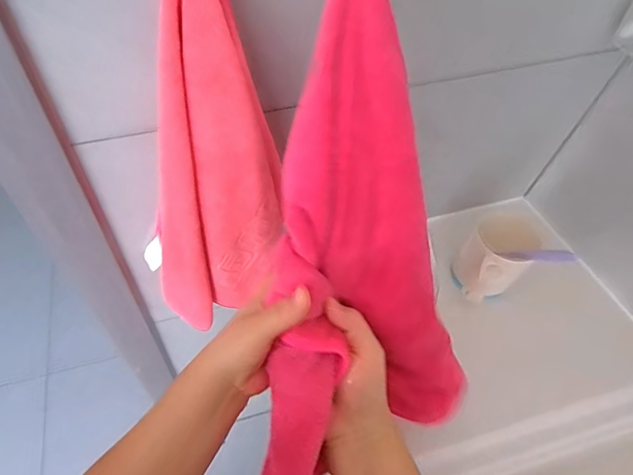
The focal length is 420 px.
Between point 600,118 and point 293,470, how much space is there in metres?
0.580

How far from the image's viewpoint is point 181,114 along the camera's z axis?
0.326m

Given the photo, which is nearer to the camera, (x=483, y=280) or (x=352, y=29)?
(x=352, y=29)

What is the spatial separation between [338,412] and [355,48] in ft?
0.874

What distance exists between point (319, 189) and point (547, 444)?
17.64 inches

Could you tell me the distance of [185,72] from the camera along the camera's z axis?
0.983 ft

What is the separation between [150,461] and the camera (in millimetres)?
323

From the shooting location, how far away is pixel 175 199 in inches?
15.64

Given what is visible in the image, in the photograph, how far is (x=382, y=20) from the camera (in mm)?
288

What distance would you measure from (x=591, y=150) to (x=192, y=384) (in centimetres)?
60.6

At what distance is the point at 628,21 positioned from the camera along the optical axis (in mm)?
462

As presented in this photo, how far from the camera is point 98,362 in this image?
1.562 meters

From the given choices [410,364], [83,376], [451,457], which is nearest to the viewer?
[410,364]

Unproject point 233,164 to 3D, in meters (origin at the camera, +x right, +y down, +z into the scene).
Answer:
(-0.078, -0.069, 0.377)

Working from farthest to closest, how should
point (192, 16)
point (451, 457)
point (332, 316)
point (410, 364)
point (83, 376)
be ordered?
point (83, 376) > point (451, 457) > point (410, 364) > point (332, 316) > point (192, 16)

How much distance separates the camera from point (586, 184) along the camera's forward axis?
25.86 inches

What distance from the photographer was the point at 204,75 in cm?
29.8

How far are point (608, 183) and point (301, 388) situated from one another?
53.9 centimetres

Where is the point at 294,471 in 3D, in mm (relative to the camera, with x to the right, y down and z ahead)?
(-20, 174, 331)

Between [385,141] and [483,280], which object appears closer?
[385,141]

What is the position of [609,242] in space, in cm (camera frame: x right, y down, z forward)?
(39.7, 0.2, 65.6)

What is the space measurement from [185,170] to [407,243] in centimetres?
20.2

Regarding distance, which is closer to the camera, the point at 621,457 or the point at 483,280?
the point at 483,280
